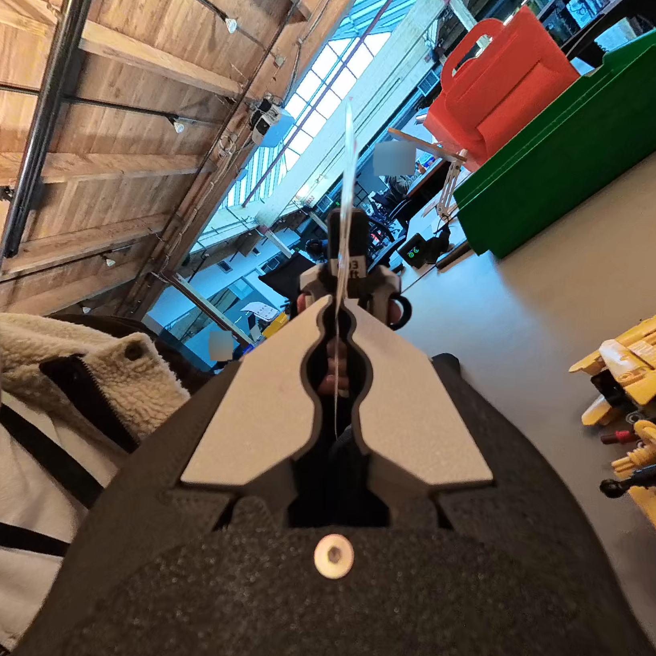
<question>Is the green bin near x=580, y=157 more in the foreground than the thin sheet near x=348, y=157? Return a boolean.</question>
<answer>False</answer>
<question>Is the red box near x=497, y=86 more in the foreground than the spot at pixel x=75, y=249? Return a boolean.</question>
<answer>True</answer>
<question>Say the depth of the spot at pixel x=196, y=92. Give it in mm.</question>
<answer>Roughly 4162mm from the viewpoint.</answer>
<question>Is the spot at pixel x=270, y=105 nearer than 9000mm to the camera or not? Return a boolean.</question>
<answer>True</answer>
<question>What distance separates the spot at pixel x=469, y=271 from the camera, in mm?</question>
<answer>I'd say 548mm.</answer>
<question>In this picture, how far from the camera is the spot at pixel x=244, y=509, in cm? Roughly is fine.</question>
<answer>Roughly 6cm.</answer>
